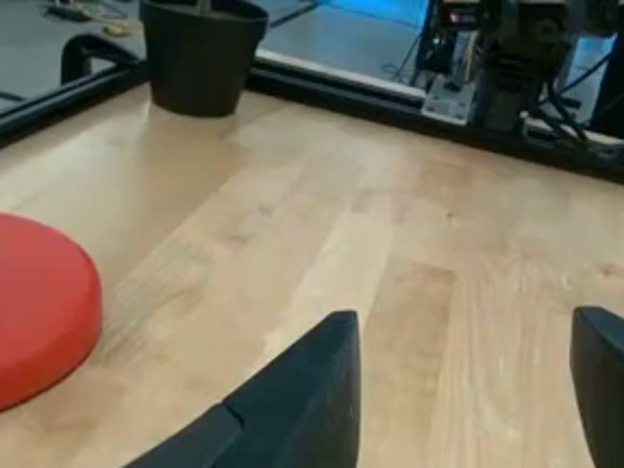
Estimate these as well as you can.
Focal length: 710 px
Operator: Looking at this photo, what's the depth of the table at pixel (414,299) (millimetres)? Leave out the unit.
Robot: 447
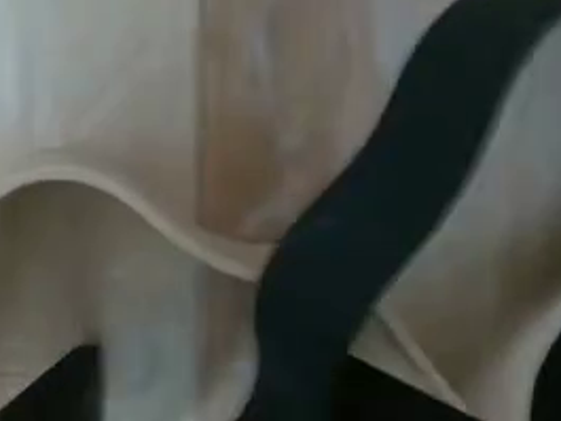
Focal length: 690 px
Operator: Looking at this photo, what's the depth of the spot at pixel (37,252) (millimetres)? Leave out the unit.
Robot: 98
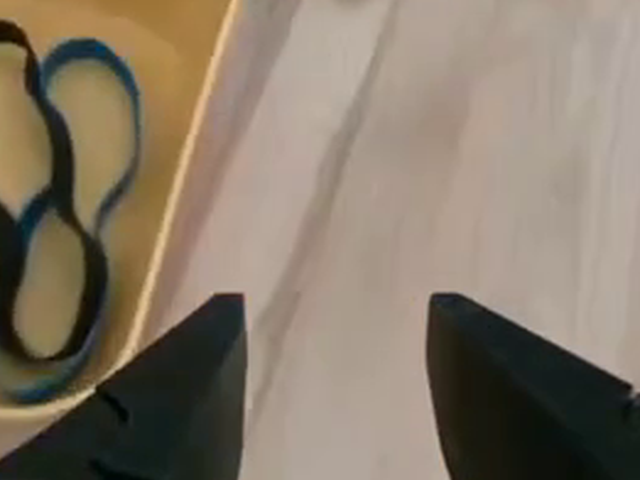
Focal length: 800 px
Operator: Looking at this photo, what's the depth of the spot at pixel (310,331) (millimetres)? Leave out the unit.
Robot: 319
